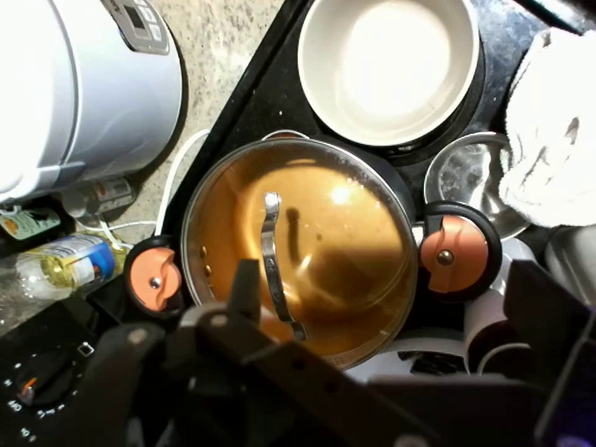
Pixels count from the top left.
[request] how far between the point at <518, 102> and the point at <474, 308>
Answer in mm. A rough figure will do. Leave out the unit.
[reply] 173
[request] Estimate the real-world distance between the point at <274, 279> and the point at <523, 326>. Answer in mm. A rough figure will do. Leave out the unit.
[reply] 247
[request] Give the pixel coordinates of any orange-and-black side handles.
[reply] <457, 251>
